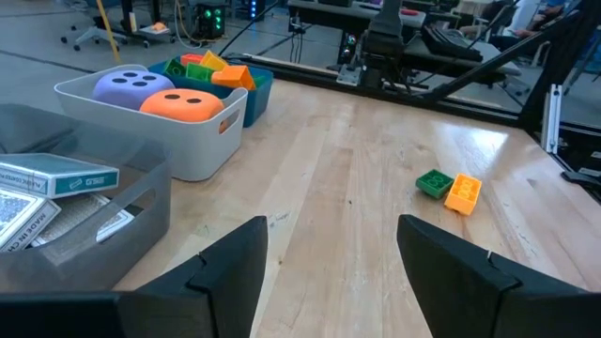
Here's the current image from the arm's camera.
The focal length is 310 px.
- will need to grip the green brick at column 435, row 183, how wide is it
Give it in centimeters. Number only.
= 3.9
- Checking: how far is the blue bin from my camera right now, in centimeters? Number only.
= 50.0
